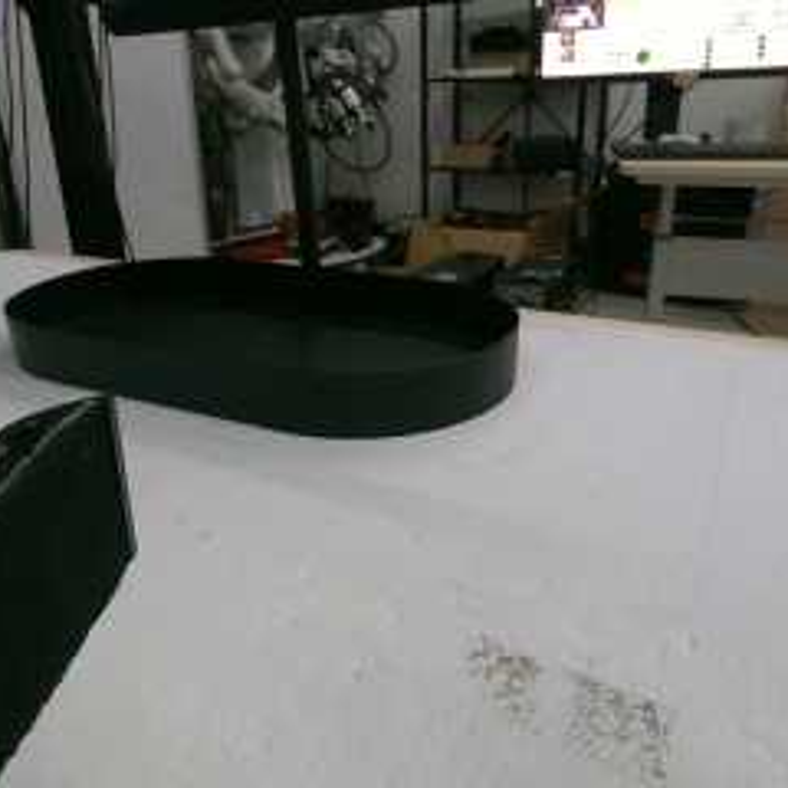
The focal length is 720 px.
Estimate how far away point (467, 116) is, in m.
3.375
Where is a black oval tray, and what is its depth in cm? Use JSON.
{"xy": [369, 346], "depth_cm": 40.4}
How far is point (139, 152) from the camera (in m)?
2.430
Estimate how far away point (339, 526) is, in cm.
23.9
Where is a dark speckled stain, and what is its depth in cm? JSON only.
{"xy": [572, 710], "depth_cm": 16.6}
